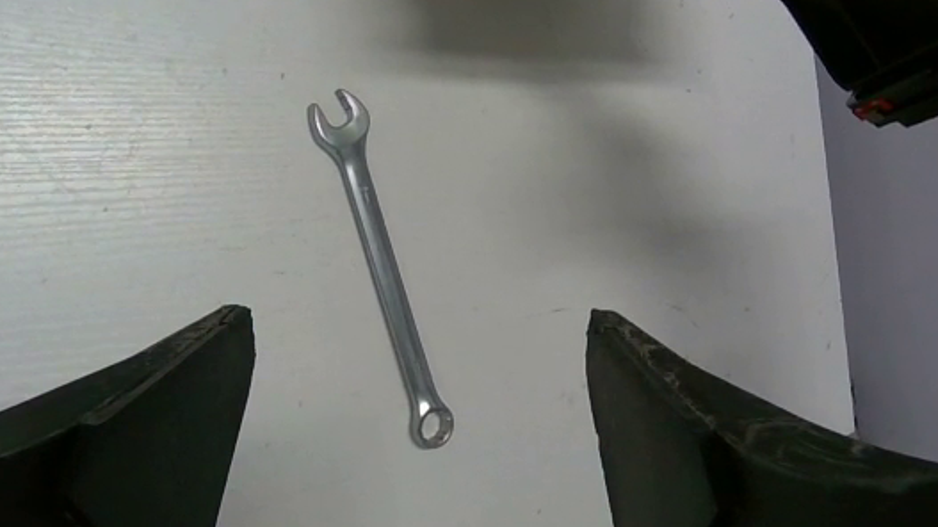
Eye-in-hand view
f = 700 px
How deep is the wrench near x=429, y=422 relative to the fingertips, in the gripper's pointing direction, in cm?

7.9 cm

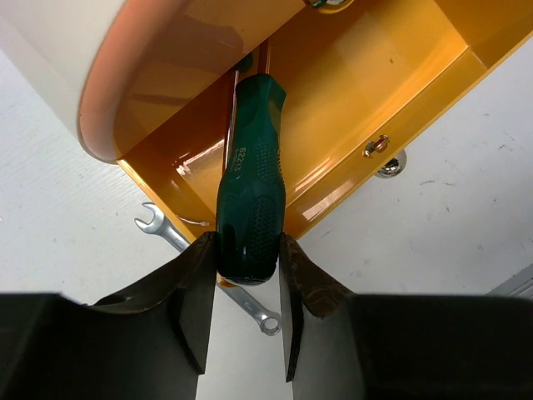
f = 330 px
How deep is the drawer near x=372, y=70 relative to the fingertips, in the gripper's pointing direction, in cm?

12.5 cm

